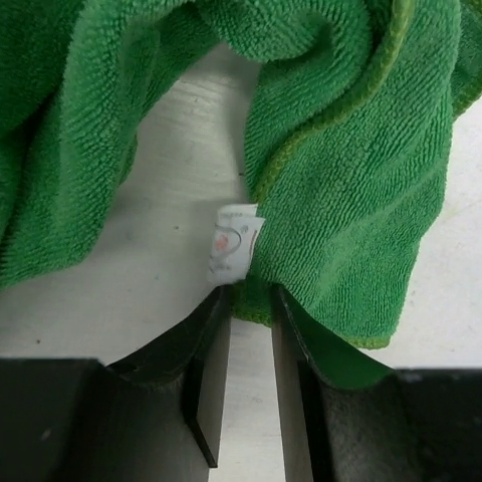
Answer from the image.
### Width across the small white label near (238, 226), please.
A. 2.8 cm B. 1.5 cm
B

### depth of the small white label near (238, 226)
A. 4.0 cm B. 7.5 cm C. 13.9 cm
C

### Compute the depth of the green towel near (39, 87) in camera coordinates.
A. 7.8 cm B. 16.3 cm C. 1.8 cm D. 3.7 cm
A

